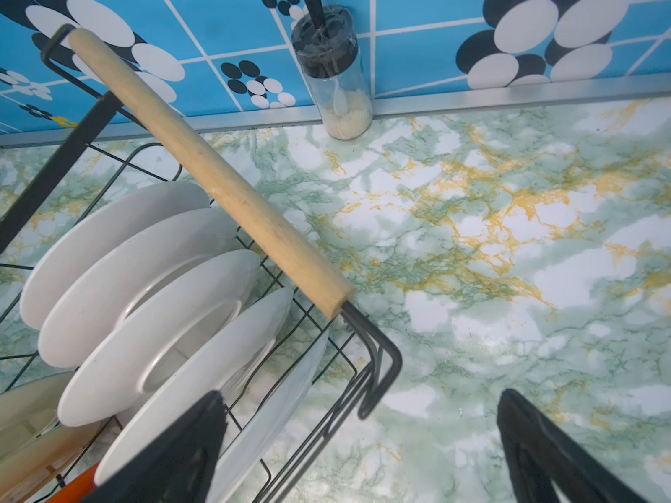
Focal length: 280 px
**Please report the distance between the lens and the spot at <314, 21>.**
25.6cm

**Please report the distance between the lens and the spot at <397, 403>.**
29.0cm

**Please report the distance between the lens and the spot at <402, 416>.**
28.7cm

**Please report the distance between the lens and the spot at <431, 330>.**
29.3cm

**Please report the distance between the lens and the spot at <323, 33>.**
25.9cm

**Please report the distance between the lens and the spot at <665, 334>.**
24.2cm

